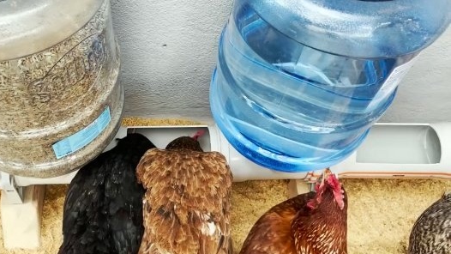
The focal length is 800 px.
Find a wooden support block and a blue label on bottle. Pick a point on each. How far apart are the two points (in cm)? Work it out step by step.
Wooden support block: pixel (22, 219), depth ≈ 144.1 cm
Blue label on bottle: pixel (82, 136), depth ≈ 126.6 cm
Difference across the image ≈ 19.4 cm
Depth difference = 144.1 - 126.6 = 17.5 cm
Distance = √(difference across the image² + depth difference²) = √(19.4² + 17.5²) = 26.1 cm
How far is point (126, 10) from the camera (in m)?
1.31
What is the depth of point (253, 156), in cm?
138.8
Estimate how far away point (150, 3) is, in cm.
129.5
